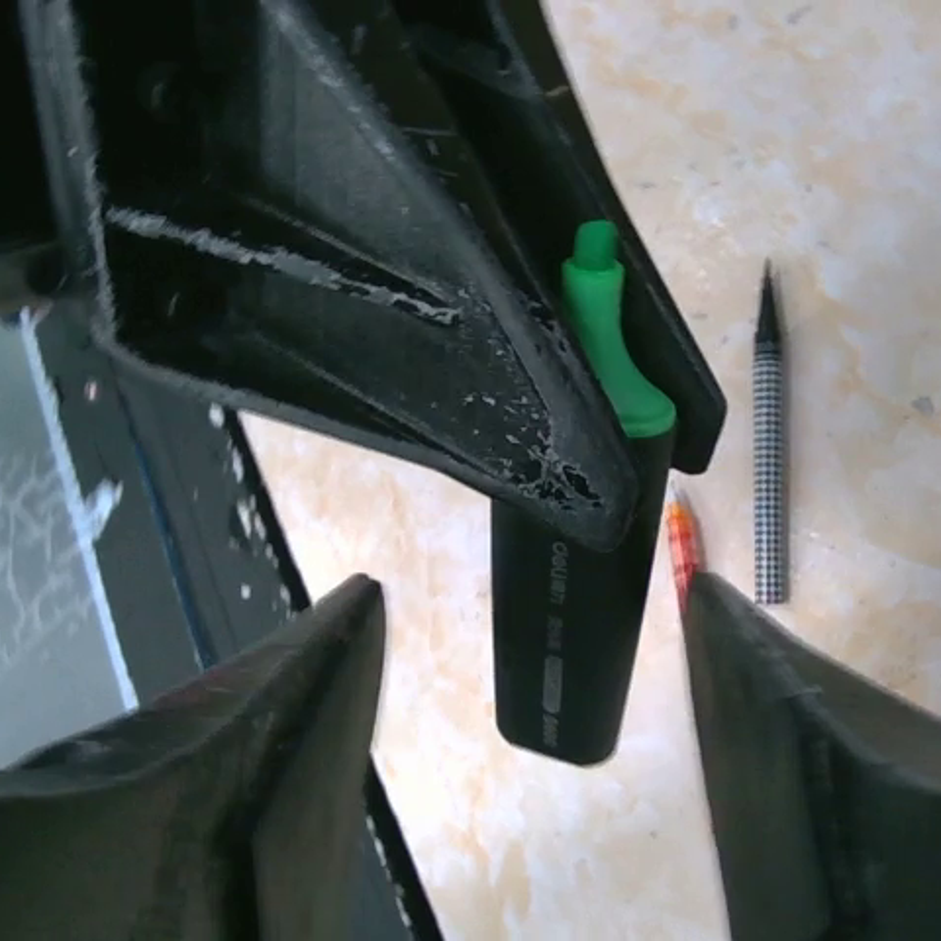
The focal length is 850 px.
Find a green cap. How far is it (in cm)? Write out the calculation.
Pixel: (596, 275)
Endpoints: (578, 229), (646, 436)
Apparent size = sqrt((646 - 578)^2 + (436 - 229)^2) = 218 px
Actual size ≈ 2.9 cm
Depth = focal length * actual size / apparent size = 850 * 2.9 / 218 = 11.3 cm
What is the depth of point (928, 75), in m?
0.286
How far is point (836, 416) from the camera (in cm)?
28.9
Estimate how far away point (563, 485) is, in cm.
10.9
